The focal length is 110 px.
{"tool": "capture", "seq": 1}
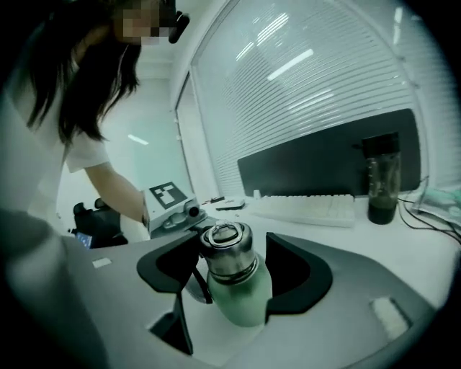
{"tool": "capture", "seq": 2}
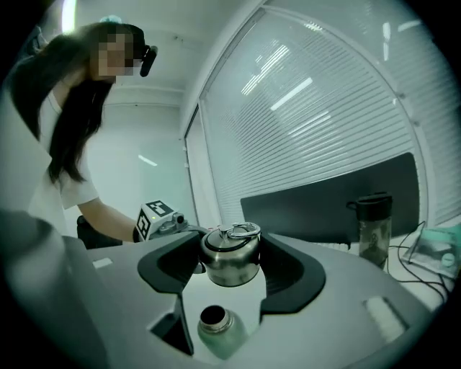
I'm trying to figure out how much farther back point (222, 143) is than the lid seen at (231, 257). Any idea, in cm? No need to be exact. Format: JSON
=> {"value_cm": 79}
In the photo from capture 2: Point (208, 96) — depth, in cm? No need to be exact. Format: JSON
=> {"value_cm": 102}
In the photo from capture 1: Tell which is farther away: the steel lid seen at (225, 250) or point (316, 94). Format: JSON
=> {"value": "point (316, 94)"}
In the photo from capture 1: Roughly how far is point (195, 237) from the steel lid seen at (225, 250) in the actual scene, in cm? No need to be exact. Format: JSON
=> {"value_cm": 3}
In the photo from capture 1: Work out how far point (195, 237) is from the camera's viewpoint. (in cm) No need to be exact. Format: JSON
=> {"value_cm": 8}
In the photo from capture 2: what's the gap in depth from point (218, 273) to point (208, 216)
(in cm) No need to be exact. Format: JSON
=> {"value_cm": 174}
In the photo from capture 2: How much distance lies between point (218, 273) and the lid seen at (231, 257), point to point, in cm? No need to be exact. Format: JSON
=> {"value_cm": 2}
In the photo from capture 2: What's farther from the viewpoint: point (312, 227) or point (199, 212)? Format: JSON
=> {"value": "point (199, 212)"}
